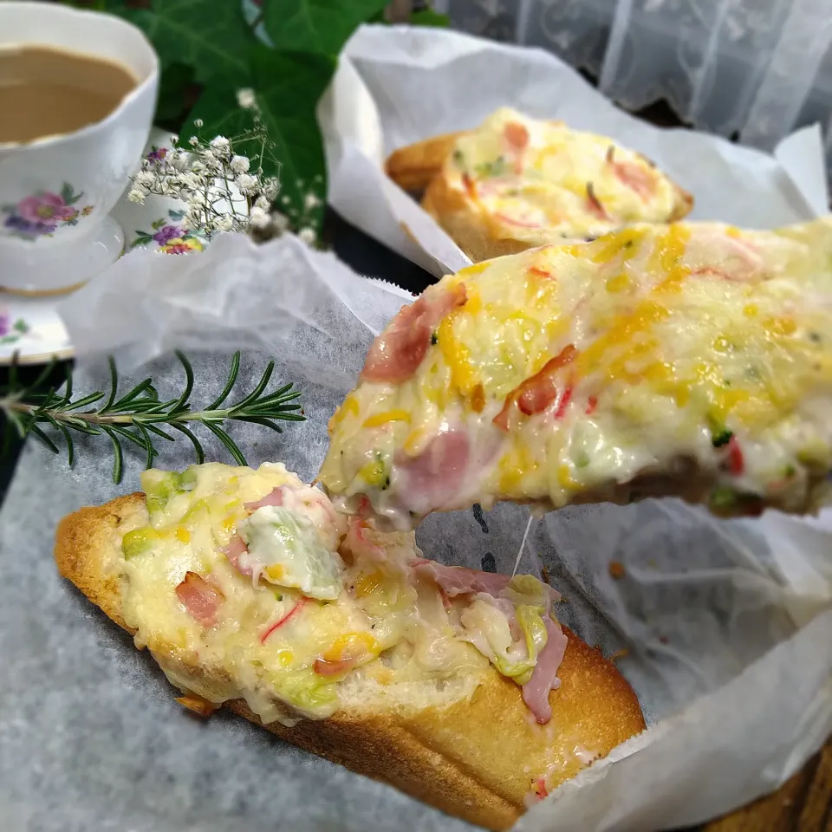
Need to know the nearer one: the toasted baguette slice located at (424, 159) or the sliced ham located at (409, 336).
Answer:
The sliced ham.
